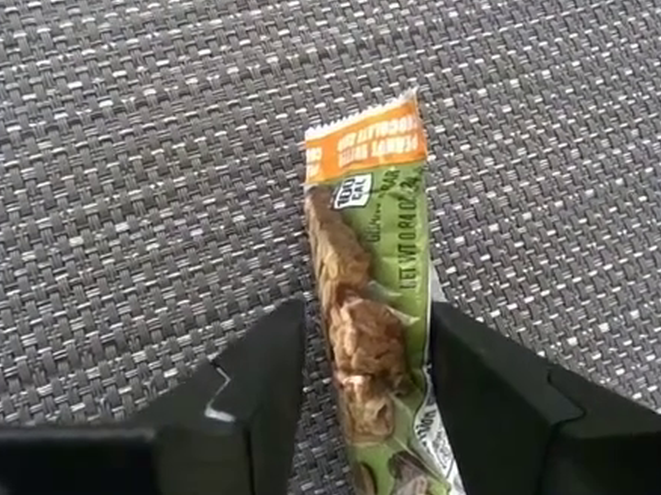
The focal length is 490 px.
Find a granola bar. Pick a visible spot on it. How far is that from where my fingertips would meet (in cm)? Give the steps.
Where the fingertips would meet: pixel (367, 322), depth ≈ 11.0 cm
Granola bar: pixel (372, 248), depth ≈ 9.5 cm
Forward = object depth - fingertip depth = 9.5 - 11.0 = -1.5 cm
Right of the fingertips ≈ -0.1 cm
Down from the fingertips ≈ -1.7 cm
Straight-line distance = sqrt(forward^2 + right^2 + down^2) = sqrt((-1.5)^2 + (-0.1)^2 + (-1.7)^2) = 2.3 cm
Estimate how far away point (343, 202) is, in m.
0.100
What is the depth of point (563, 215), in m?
0.134
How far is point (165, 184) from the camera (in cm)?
11.7
